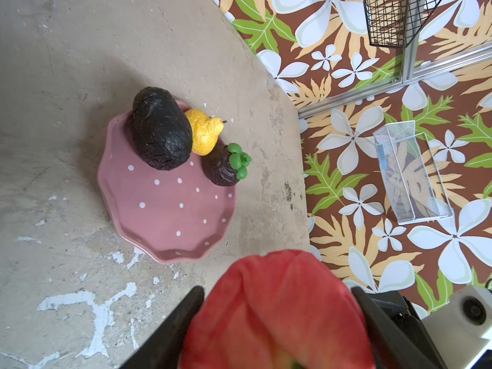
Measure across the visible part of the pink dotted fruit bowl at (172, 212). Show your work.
Physical size ≈ 17.5 cm
Edges: (102, 156), (221, 238)
Size in pixels = √((221 − 102)² + (238 − 156)²) = 145 px
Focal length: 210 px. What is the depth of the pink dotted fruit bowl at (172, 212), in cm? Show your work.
Distance from the camera = focal length × physical size / size in pixels = 210 × 17.5 / 145 = 25.3 cm
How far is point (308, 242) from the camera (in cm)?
70.3
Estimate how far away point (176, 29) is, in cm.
32.3
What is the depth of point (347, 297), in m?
0.073
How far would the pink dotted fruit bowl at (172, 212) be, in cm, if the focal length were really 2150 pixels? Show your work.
Distance from the camera = focal length × physical size / size in pixels = 2150 × 17.5 / 145 = 259.5 cm
